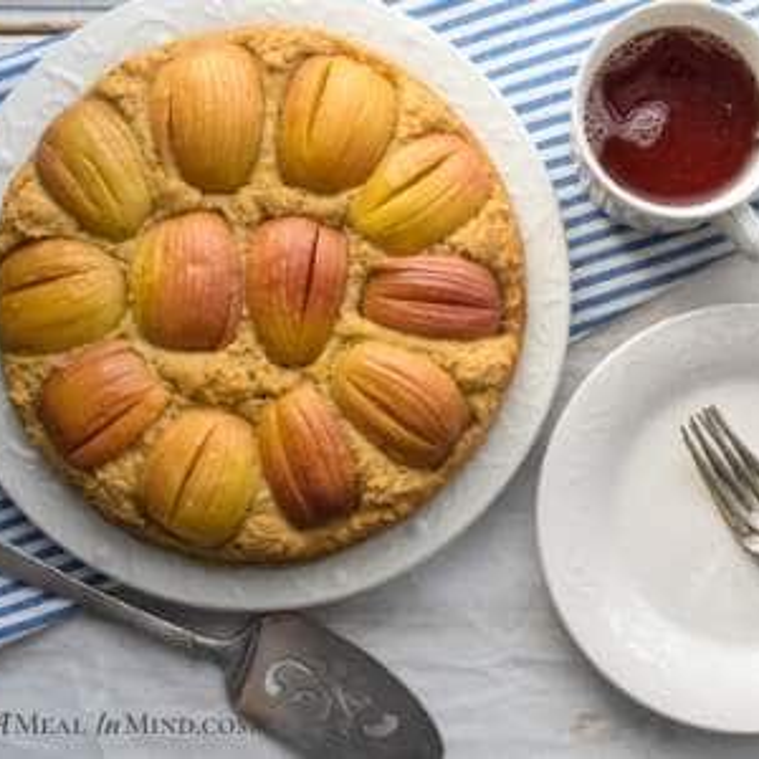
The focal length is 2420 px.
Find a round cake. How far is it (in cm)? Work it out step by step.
Pixel: (256, 294)
Edge pixels: (165, 542), (347, 41)
Size in the image = √((347 − 165)² + (542 − 41)²) = 533 px
Real size ≈ 23.0 cm
Depth = focal length × real size / size in the image = 2420 × 23.0 / 533 = 104.4 cm
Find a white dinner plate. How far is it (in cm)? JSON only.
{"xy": [681, 545], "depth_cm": 111.4}
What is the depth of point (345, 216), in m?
1.052
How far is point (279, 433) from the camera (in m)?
1.043
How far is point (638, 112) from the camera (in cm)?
106.3
